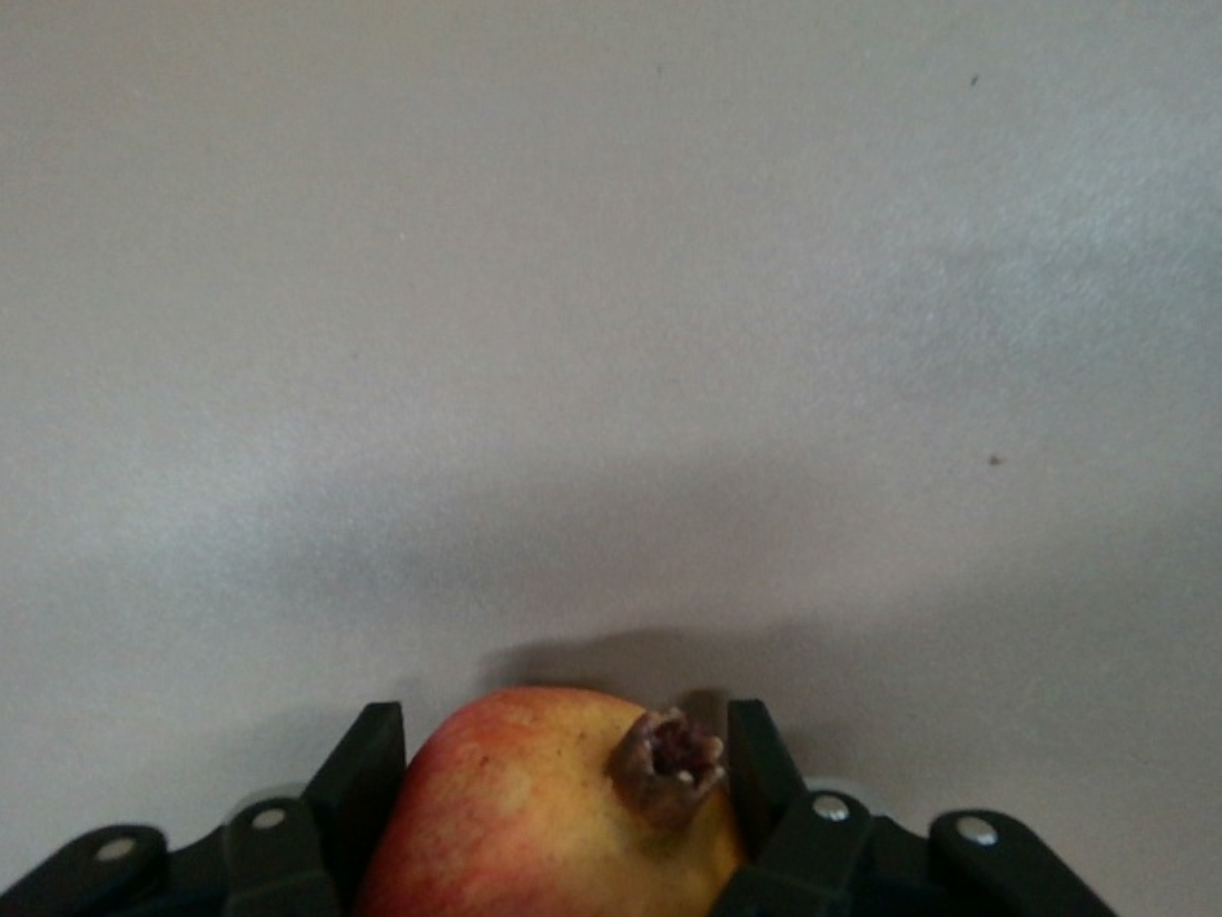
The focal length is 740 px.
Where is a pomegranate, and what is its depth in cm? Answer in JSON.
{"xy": [554, 801], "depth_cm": 11.4}
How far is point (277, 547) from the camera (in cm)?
17.9
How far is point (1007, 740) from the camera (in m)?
0.152
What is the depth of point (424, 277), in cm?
17.0
